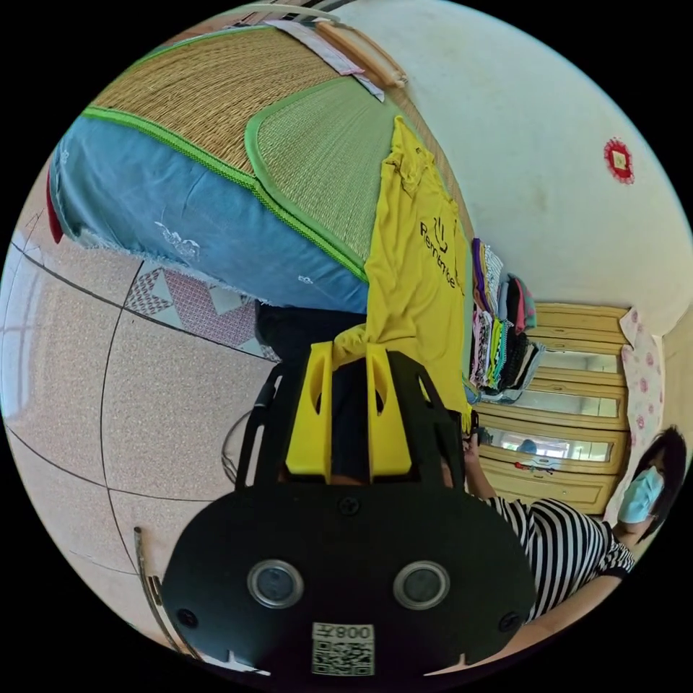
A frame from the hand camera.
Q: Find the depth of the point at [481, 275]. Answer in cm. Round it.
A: Around 99 cm
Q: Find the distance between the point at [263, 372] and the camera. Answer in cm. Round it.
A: Around 78 cm
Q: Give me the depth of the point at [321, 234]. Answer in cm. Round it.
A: Around 22 cm
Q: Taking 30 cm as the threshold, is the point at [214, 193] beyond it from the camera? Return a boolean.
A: False
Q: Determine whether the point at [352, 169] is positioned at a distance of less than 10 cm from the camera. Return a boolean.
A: False
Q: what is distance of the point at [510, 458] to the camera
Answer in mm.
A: Around 1294 mm
